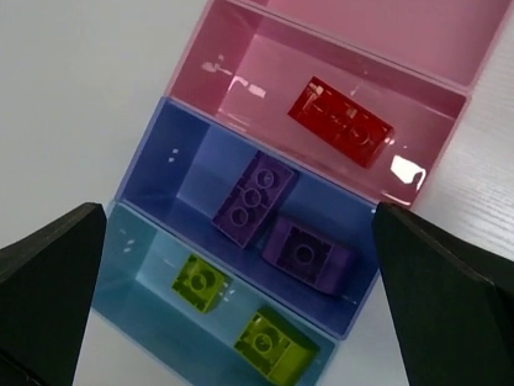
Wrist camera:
1. Asked which side of the green brick seen at (201, 284) the red lego seen at (338, 120) is on, which answer would be the truth, left or right?
(A) left
(B) right
(B)
2. Is pulling the red lego seen at (338, 120) to the left in the photo a way to move it away from the green brick seen at (201, 284)?
(A) no
(B) yes
(A)
